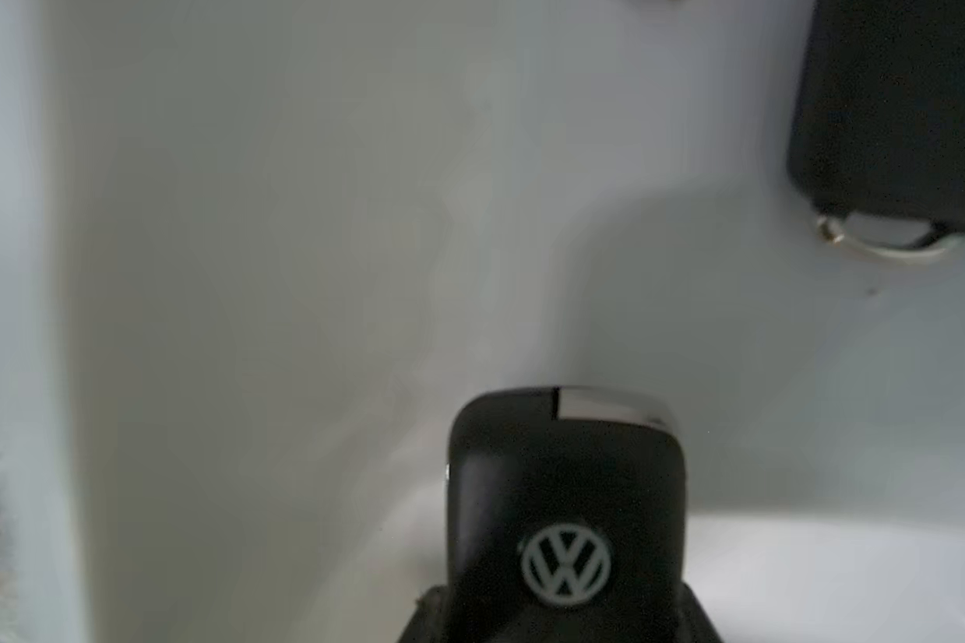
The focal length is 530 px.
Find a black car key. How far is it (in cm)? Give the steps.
Pixel: (567, 572)
Endpoints: (449, 580), (679, 580)
Size in the image = 679 − 449 = 230 px
Physical size ≈ 3.4 cm
Distance = focal length × physical size / size in the image = 530 × 3.4 / 230 = 7.8 cm
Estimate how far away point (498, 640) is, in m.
0.080
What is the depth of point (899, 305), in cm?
9.1
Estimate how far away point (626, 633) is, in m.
0.079
